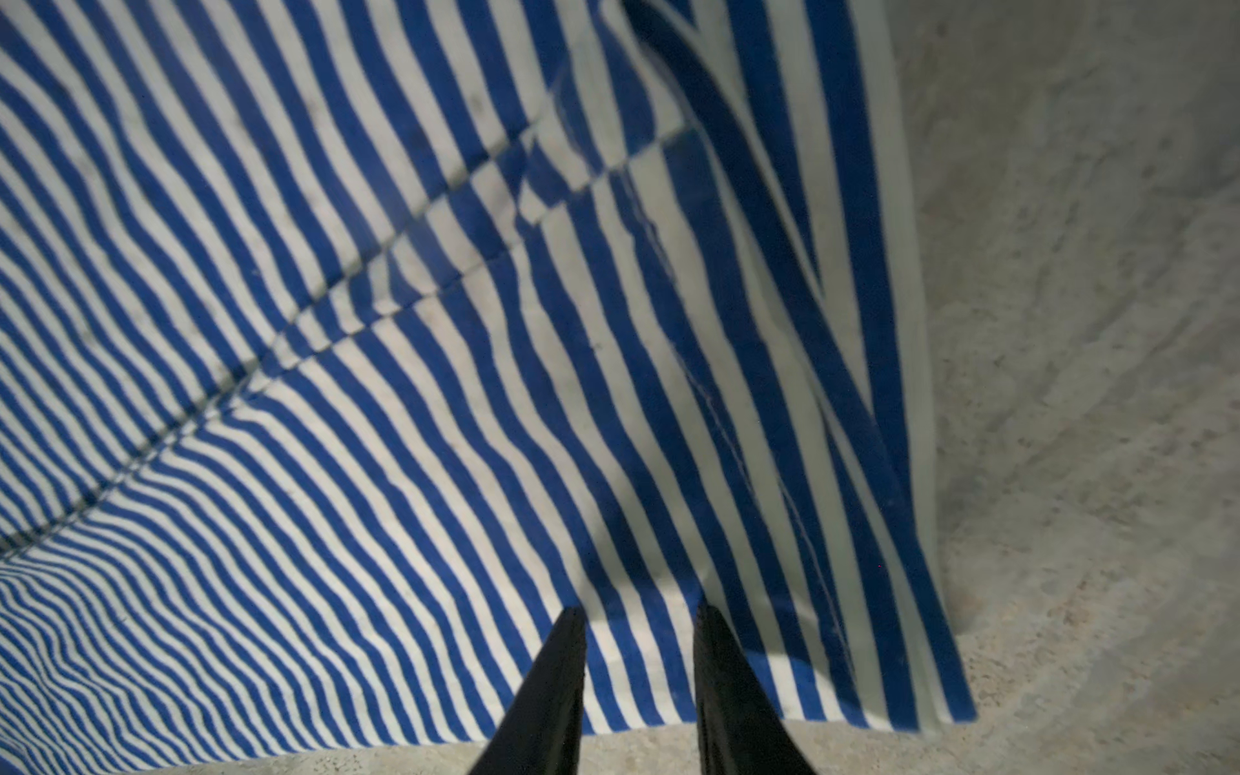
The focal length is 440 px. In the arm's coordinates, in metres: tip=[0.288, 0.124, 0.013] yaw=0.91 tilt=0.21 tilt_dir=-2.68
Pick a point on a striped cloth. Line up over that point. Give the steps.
Striped cloth: at (462, 327)
Where the gripper would land: (636, 606)
Offset right in the image ≈ -0.032 m
Offset up in the image ≈ 0.061 m
Image right, in the arm's axes = (cos(yaw), sin(yaw)) = (cos(0.91), sin(0.91)) = (0.614, 0.790)
Image up, in the arm's axes = (-sin(yaw), cos(yaw)) = (-0.790, 0.614)
Move = offset right · image right + offset up · image up = -0.032 · (0.614, 0.790) + 0.061 · (-0.790, 0.614) = (-0.068, 0.012) m
Goal = tip + move = (0.288, 0.124) + (-0.068, 0.012) = (0.220, 0.136) m
Distance to move = √((-0.068)² + 0.012²) = 0.069 m
Lined up before the move (within 0.02 m)? 0.069 ≥ 0.02, so no
